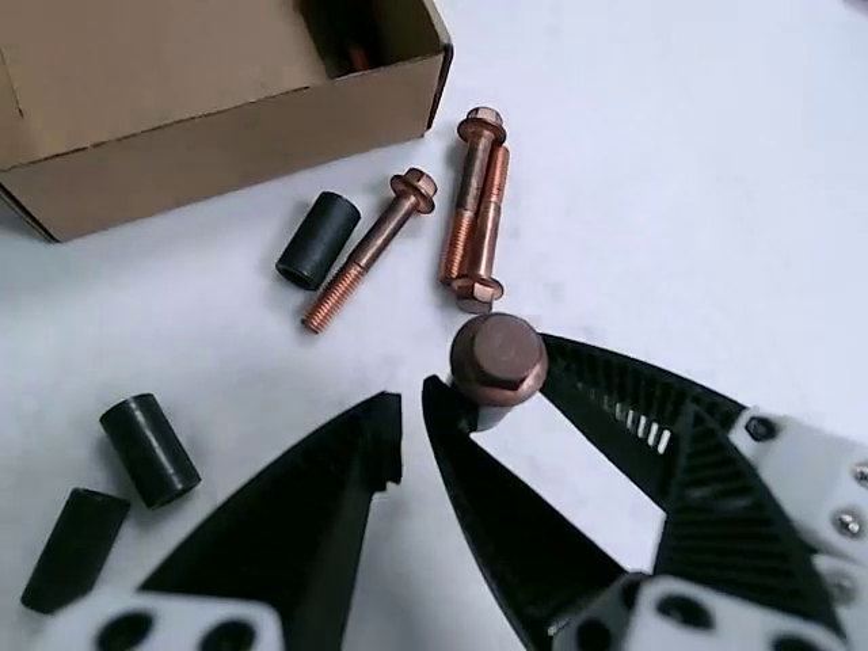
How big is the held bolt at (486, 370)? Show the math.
Actual size ≈ 2.0 cm
Opposite edges: (456, 386), (542, 341)
Apparent size = √((542 − 456)² + (386 − 341)²) = 97 px
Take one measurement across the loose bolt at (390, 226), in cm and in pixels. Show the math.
Actual size ≈ 6.3 cm
Opposite edges: (337, 312), (425, 172)
Apparent size = √((425 − 337)² + (312 − 172)²) = 165 px
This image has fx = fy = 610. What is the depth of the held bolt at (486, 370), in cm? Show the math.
Distance = focal length × actual size / apparent size = 610 × 2.0 / 97 = 12.6 cm
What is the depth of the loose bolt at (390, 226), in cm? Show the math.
Distance = focal length × actual size / apparent size = 610 × 6.3 / 165 = 23.3 cm
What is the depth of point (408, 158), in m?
0.256
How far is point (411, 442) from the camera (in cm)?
22.2
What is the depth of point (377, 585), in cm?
20.6
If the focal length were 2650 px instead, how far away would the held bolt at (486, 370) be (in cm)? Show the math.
Distance = focal length × actual size / apparent size = 2650 × 2.0 / 97 = 54.6 cm
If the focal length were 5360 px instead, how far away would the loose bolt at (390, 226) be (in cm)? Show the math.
Distance = focal length × actual size / apparent size = 5360 × 6.3 / 165 = 204.7 cm
